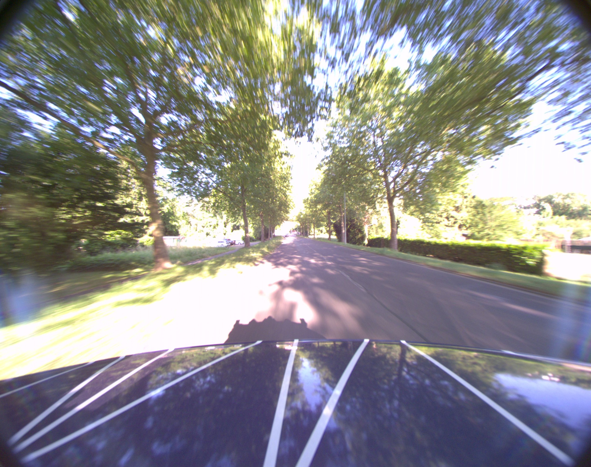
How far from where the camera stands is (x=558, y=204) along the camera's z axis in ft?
242

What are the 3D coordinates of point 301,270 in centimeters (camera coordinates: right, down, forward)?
(21, 159, 963)

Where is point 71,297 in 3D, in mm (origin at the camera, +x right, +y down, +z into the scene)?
(-10597, 2914, 9762)

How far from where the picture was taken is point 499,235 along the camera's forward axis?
21.4 m

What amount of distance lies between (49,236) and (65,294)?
314cm

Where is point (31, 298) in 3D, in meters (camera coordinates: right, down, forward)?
(-12.78, 3.01, 10.01)

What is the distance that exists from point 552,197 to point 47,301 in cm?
12229

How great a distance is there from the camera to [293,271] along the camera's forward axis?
9455 mm

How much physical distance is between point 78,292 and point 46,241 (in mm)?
3050

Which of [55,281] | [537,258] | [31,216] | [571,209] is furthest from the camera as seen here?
[571,209]

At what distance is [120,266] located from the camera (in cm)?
1643

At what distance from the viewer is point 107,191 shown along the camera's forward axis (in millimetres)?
14864

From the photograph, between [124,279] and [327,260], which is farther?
[124,279]

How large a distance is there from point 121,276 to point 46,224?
498 cm

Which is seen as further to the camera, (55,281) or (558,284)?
(55,281)

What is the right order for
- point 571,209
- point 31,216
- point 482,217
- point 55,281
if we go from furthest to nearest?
point 571,209 → point 482,217 → point 55,281 → point 31,216

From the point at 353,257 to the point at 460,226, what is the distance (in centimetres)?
3890

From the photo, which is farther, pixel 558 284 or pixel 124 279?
pixel 124 279

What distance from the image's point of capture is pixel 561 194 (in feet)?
240

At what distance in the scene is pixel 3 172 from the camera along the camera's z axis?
10081 millimetres

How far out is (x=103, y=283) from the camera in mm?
12443

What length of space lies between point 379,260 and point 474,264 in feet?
32.9

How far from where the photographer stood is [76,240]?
13652mm
